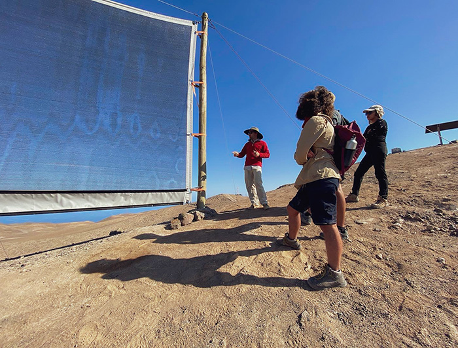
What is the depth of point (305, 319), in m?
1.402
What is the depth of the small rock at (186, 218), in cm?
400.4
